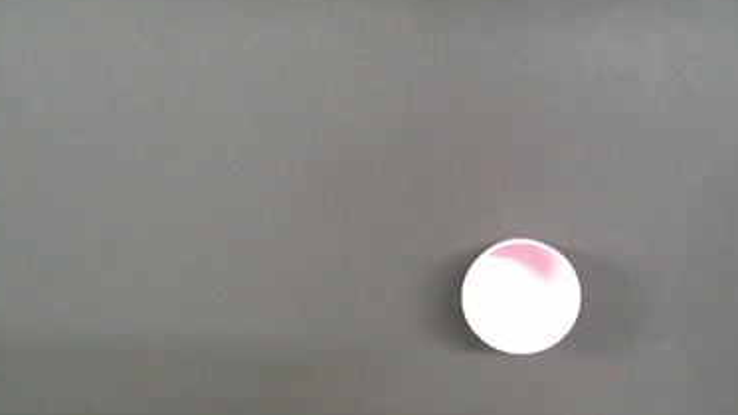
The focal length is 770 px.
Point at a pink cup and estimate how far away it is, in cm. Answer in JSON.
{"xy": [523, 299], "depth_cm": 51.3}
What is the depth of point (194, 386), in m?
0.618
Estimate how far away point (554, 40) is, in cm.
54.8
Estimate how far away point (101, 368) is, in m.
0.622
